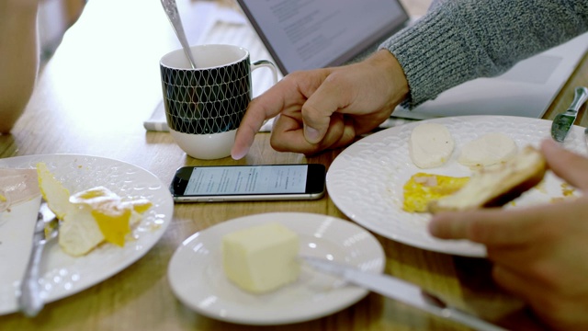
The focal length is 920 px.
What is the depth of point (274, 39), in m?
1.090
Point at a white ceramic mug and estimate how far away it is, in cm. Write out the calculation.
Pixel: (208, 97)
Edge pixels: (190, 155), (222, 45)
Size in the image = sqrt((222 - 190)**2 + (155 - 45)**2) = 115 px
True size ~ 10.9 cm
Distance = focal length * true size / size in the image = 920 * 10.9 / 115 = 87.2 cm
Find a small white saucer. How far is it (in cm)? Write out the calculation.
Pixel: (284, 301)
Edge pixels: (172, 284), (385, 258)
Size in the image = sqrt((385 - 172)**2 + (284 - 258)**2) = 215 px
True size ~ 15.2 cm
Distance = focal length * true size / size in the image = 920 * 15.2 / 215 = 65.0 cm
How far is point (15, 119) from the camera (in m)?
0.993
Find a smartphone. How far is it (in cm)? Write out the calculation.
Pixel: (249, 182)
Edge pixels: (170, 186), (324, 180)
Size in the image = sqrt((324 - 170)**2 + (186 - 180)**2) = 154 px
True size ~ 13.8 cm
Distance = focal length * true size / size in the image = 920 * 13.8 / 154 = 82.4 cm
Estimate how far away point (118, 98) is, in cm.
109.6
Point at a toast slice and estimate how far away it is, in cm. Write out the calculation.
Pixel: (496, 184)
Edge pixels: (429, 211), (545, 161)
Size in the image = sqrt((545 - 429)**2 + (211 - 161)**2) = 126 px
True size ~ 9.0 cm
Distance = focal length * true size / size in the image = 920 * 9.0 / 126 = 65.7 cm
